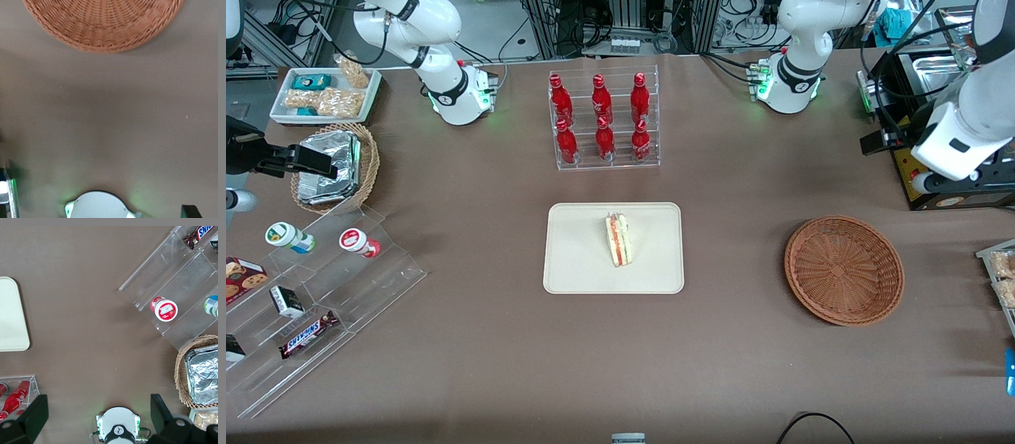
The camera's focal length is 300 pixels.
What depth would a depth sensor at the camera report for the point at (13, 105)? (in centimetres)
The depth of the point at (13, 105) is 68.0 cm.

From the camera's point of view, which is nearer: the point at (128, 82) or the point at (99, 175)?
Between the point at (128, 82) and the point at (99, 175), the one more in the foreground is the point at (128, 82).

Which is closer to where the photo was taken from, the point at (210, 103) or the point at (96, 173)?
Of the point at (210, 103) and the point at (96, 173), the one in front from the camera's view is the point at (210, 103).

